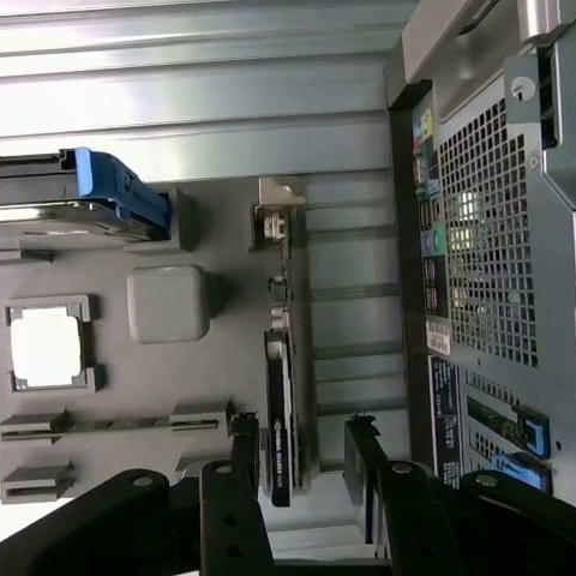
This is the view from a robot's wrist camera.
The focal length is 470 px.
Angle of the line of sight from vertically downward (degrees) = 2°
